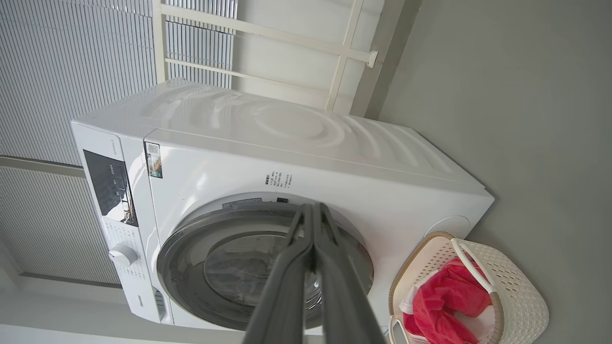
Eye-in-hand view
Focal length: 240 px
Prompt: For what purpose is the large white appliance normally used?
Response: It is normally used for washing clothes.

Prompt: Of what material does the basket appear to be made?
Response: The basket appears to be made of plastic.

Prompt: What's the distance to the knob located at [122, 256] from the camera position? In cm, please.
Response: 49.5 centimetres

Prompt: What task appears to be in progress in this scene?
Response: Laundry appears to be in progress.

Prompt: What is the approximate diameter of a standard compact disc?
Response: About 12 centimetres

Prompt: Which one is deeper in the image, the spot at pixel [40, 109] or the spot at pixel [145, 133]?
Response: the spot at pixel [40, 109]

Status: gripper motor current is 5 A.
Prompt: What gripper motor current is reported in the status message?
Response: 5 A

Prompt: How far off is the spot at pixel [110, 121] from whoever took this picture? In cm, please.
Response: 39.7 centimetres

